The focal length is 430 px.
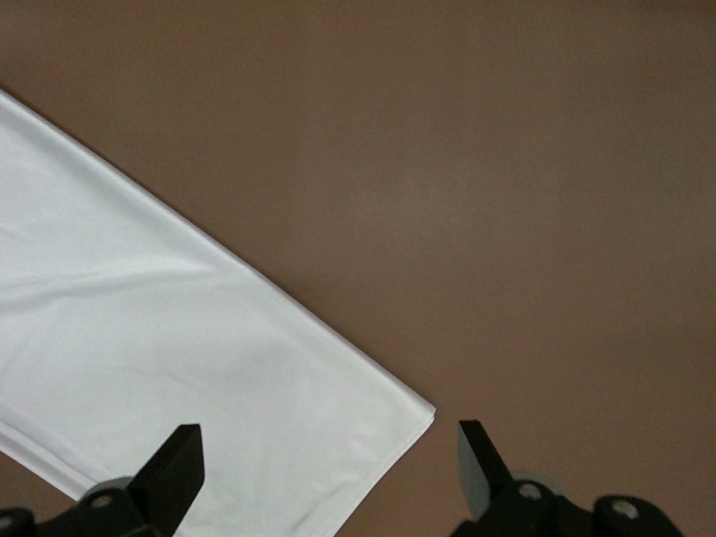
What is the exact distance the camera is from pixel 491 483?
112mm

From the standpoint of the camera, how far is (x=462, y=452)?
0.455 feet

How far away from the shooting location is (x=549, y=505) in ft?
0.325

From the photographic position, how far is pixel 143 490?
4.39 inches

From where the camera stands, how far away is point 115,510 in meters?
0.098

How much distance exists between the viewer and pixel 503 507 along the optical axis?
0.098 metres
